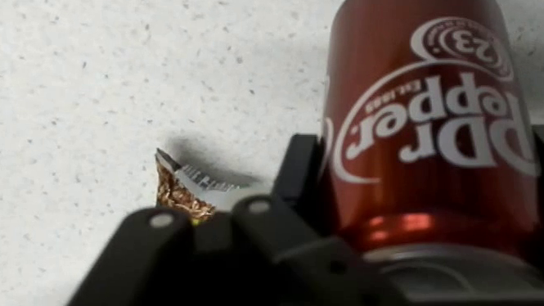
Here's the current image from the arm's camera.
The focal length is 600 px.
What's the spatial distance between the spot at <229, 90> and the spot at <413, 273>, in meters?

0.162

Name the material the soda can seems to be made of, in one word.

Metal

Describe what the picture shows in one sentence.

A black gripper is close to a dark red Dr Pepper can and a small, partly hidden packet on a speckled white surface.

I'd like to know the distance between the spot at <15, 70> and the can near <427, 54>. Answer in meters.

0.209

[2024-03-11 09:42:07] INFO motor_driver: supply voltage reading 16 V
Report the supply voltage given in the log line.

16 V

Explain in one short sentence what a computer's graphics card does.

It processes and renders images for output to a display.

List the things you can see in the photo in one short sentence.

A Dr Pepper can, a crumpled wrapper or packet, black gripper fingers and a speckled white surface.

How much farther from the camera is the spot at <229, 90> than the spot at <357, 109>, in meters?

0.117

